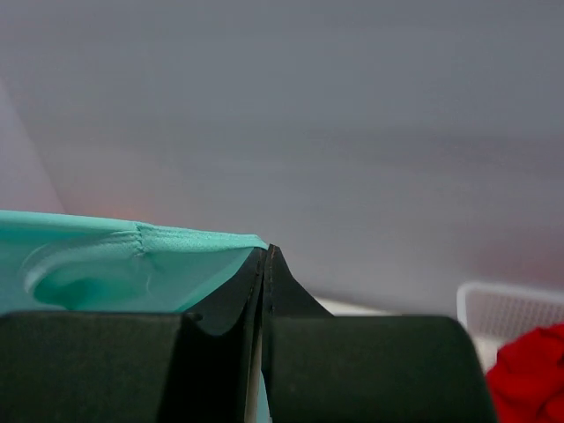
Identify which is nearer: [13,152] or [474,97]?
[474,97]

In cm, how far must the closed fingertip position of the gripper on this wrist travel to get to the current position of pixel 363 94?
42.1

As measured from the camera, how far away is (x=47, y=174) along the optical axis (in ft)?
2.769

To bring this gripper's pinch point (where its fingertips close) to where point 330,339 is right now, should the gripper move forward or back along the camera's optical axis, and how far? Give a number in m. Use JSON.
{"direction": "back", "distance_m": 0.117}

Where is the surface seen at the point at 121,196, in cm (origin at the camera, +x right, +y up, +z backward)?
(-37.5, 4.6, -79.8)

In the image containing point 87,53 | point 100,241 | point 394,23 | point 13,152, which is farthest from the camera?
point 13,152

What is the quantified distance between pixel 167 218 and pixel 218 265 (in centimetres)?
65.6

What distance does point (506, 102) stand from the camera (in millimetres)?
447

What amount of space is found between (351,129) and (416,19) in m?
0.165

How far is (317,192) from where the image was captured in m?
0.615

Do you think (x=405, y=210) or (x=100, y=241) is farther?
(x=405, y=210)

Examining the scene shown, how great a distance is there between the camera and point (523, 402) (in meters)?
0.446

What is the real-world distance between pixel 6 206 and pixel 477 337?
39.96 inches

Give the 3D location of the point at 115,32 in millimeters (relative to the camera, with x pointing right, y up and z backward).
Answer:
(-283, 314, -580)

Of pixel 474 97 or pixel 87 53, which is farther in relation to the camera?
pixel 87 53

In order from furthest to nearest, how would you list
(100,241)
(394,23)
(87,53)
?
(87,53)
(394,23)
(100,241)

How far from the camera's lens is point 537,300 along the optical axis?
22.19 inches

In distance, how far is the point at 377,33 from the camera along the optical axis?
453 mm

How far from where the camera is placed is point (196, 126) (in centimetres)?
62.6

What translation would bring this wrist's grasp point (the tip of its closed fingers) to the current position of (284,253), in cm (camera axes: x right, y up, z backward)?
(1.0, -5.9, -56.9)

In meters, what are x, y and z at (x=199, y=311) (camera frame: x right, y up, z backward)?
(-0.019, -0.022, -0.079)

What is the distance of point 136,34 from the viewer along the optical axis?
0.570m

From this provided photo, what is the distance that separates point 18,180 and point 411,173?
0.846 meters

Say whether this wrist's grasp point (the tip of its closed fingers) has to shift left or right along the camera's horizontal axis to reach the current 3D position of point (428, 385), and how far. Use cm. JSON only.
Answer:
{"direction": "right", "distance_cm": 1.9}

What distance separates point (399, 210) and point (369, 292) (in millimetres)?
202

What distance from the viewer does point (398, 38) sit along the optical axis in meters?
0.449

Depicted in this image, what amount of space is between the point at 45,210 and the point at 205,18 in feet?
2.117
